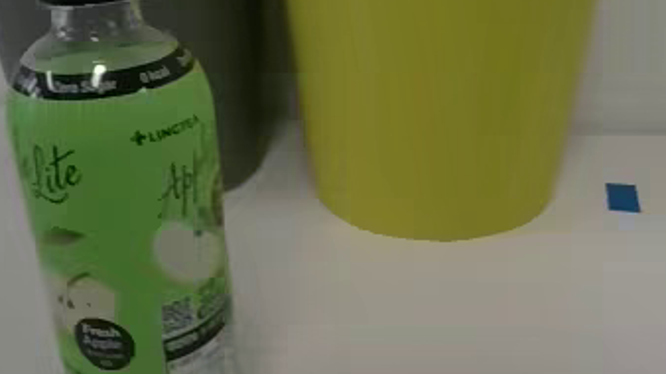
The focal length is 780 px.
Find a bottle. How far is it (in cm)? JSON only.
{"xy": [113, 144], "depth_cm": 21.8}
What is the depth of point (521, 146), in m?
0.431
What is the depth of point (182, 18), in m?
0.432
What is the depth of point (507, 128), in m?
0.420
